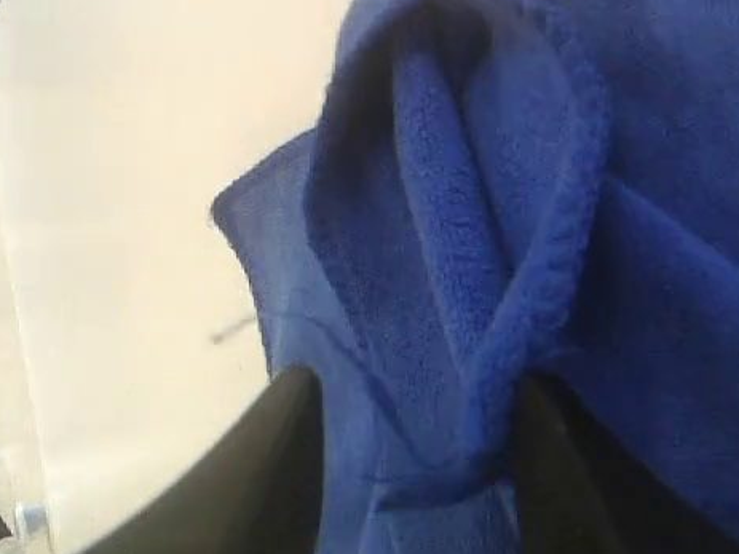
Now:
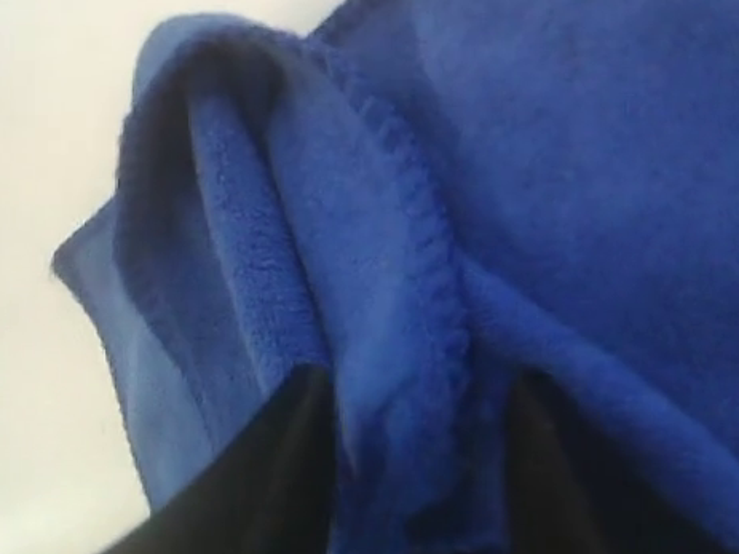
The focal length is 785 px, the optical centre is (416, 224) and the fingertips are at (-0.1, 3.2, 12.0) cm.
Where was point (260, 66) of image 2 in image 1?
[471, 23]
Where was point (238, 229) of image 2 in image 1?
[437, 184]
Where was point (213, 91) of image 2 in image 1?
[420, 48]
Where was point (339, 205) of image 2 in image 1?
[539, 170]
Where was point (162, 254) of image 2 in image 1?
[344, 205]
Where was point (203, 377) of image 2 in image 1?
[372, 325]
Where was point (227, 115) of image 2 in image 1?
[432, 73]
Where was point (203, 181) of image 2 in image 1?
[401, 136]
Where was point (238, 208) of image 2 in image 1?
[438, 164]
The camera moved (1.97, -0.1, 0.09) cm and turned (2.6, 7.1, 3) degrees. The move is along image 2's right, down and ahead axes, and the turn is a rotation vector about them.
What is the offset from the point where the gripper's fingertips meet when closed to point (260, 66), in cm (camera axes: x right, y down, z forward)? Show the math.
In image 1: (471, 23)
Lens distortion: small
With the camera's turn undone = (471, 23) rotated by (-2.6, -7.1, -3) degrees = (364, 61)
Parallax in x = 364 - 260 = 104 px
Pixels from centre = 364 - 416 = -52 px
Depth = (focal length * move right - pixels from centre * move ahead) / parallax = (785 * 1.97 - (-52) * 0.09) / 104 = (1546.45 - (-4.68)) / 104 = 1551.13 / 104 = 14.9 cm
Right of the camera = (x - centre x) * depth / focal length = (260 - 416) * 14.9 / 785 = -3.0 cm
Down from the camera = (y - centre y) * depth / focal length = (66 - 224) * 14.9 / 785 = -3.0 cm
Offset = (right, down, depth) - fingertips = (-3.0, -3.0, 14.9) - (-0.1, 3.2, 12.0) = (-2.9, -6.2, 2.9) cm
Between the fingers? no
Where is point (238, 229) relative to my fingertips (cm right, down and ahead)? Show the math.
In image 1: (437, 184)
Lens distortion: small
With the camera's turn undone = (437, 184) rotated by (-2.6, -7.1, -3) degrees = (338, 221)
Parallax in x = 338 - 238 = 100 px
Pixels from centre = 338 - 416 = -78 px
Depth = (focal length * move right - pixels from centre * move ahead) / parallax = (785 * 1.97 - (-78) * 0.09) / 100 = (1546.45 - (-7.02)) / 100 = 1553.47 / 100 = 15.5 cm
Right of the camera = (x - centre x) * depth / focal length = (238 - 416) * 15.5 / 785 = -3.5 cm
Down from the camera = (y - centre y) * depth / focal length = (229 - 224) * 15.5 / 785 = 0.1 cm
Offset = (right, down, depth) - fingertips = (-3.5, 0.1, 15.5) - (-0.1, 3.2, 12.0) = (-3.4, -3.1, 3.5) cm
Between the fingers? no
